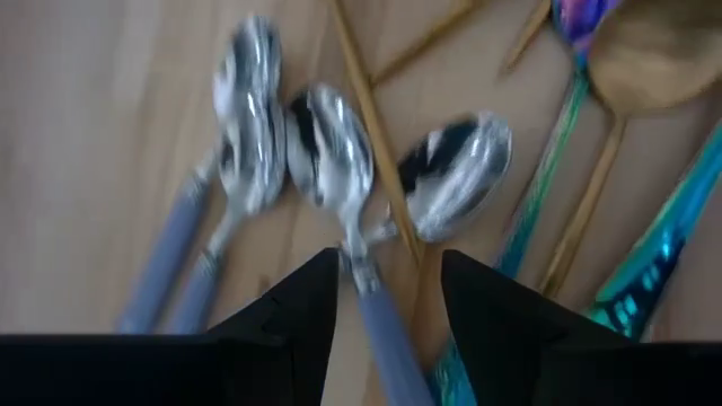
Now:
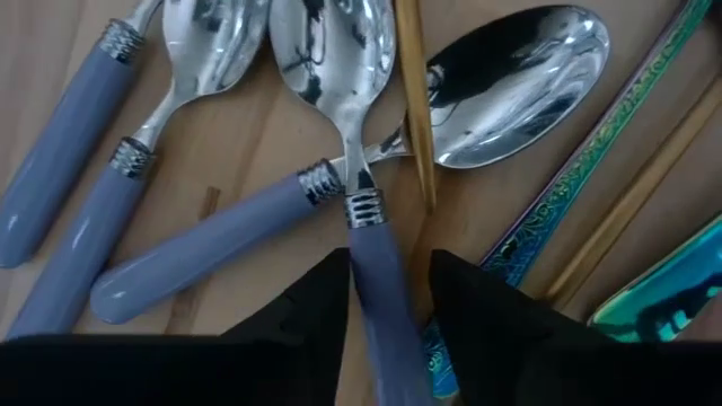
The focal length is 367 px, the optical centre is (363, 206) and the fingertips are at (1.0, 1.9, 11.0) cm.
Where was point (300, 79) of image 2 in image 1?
[311, 193]
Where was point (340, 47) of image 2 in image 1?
[334, 170]
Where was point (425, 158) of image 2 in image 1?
[408, 232]
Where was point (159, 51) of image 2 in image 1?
[219, 191]
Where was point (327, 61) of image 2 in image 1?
[328, 181]
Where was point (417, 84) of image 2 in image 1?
[393, 185]
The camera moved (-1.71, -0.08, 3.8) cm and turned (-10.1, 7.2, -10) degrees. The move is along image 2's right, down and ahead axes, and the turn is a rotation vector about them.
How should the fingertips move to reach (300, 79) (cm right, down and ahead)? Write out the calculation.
Same point in image 1: (311, 193)
Lens distortion: small
Without the rotation = (311, 193) rotated by (10.1, -7.2, 10) degrees = (270, 113)
Shift in y = 113 - 79 = 34 px
Pixels from centre = 113 - 206 = -93 px
Depth = (focal length * move down - pixels from centre * move ahead) / shift = (367 * (-0.08) - (-93) * 3.8) / 34 = (-29.36 - (-353.4)) / 34 = 324.04 / 34 = 9.5 cm
Right of the camera = (x - centre x) * depth / focal length = (300 - 363) * 9.5 / 367 = -1.6 cm
Down from the camera = (y - centre y) * depth / focal length = (79 - 206) * 9.5 / 367 = -3.3 cm
Offset = (right, down, depth) - fingertips = (-1.6, -3.3, 9.5) - (1.0, 1.9, 11.0) = (-2.6, -5.2, -1.5) cm
If I closed now, would that point be between the fingertips? no
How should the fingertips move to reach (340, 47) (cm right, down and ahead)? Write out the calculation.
Same point in image 1: (334, 170)
Lens distortion: small
Without the rotation = (334, 170) rotated by (10.1, -7.2, 10) degrees = (298, 93)
Shift in y = 93 - 47 = 46 px
Pixels from centre = 93 - 206 = -113 px
Depth = (focal length * move down - pixels from centre * move ahead) / shift = (367 * (-0.08) - (-113) * 3.8) / 46 = (-29.36 - (-429.4)) / 46 = 400.04 / 46 = 8.7 cm
Right of the camera = (x - centre x) * depth / focal length = (340 - 363) * 8.7 / 367 = -0.5 cm
Down from the camera = (y - centre y) * depth / focal length = (47 - 206) * 8.7 / 367 = -3.8 cm
Offset = (right, down, depth) - fingertips = (-0.5, -3.8, 8.7) - (1.0, 1.9, 11.0) = (-1.5, -5.7, -2.3) cm
If I closed now, would that point be between the fingertips? no
